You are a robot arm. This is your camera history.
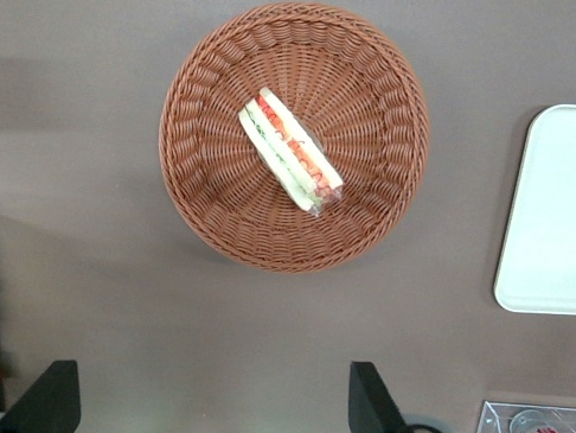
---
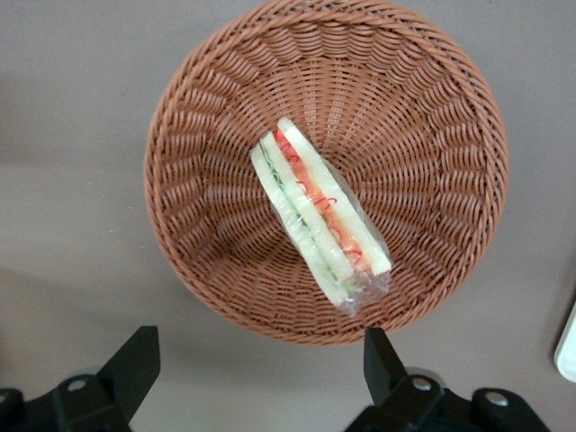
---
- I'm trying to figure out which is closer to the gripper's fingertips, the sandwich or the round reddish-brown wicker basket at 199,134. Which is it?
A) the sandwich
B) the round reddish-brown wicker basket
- A)
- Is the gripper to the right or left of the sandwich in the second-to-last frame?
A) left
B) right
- A)
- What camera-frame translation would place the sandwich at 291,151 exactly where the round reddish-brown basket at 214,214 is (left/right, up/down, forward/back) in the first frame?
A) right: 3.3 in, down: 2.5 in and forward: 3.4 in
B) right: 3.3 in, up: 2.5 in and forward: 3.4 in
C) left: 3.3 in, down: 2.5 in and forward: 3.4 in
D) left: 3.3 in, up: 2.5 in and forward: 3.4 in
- C)
